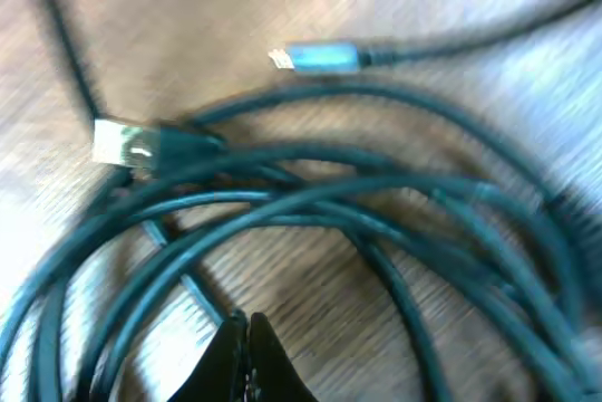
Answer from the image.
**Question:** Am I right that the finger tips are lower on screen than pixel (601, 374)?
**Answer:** nope

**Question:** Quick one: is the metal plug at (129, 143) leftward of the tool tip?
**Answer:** yep

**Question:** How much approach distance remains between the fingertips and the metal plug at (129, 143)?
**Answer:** approx. 24 mm

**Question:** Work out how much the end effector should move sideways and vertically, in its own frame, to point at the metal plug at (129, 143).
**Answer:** left: 32 mm; up: 43 mm

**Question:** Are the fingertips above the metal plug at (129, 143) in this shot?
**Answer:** nope

